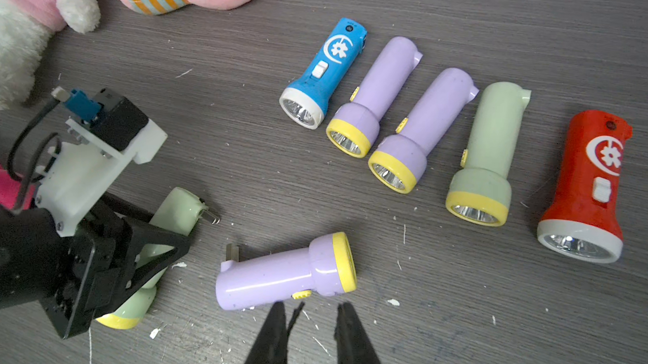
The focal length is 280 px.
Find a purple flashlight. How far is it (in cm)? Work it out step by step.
Position in the image: (353, 128)
Edges: (341, 149), (410, 40)
Apparent size = sqrt((410 - 341)**2 + (149 - 40)**2) = 129 px
Physical size ~ 11.9 cm
Distance from the camera = focal length * physical size / apparent size = 280 * 11.9 / 129 = 25.8 cm
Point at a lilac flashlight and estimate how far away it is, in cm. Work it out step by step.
Position in the image: (268, 279)
Edges: (216, 279), (352, 259)
Apparent size = sqrt((352 - 216)**2 + (279 - 259)**2) = 137 px
Physical size ~ 11.9 cm
Distance from the camera = focal length * physical size / apparent size = 280 * 11.9 / 137 = 24.3 cm
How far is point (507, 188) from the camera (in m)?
0.220
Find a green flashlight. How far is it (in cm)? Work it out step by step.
Position in the image: (479, 191)
Edges: (473, 222), (502, 82)
Apparent size = sqrt((502 - 473)**2 + (222 - 82)**2) = 143 px
Physical size ~ 11.9 cm
Distance from the camera = focal length * physical size / apparent size = 280 * 11.9 / 143 = 23.3 cm
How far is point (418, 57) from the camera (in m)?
0.270
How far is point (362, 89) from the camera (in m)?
0.262
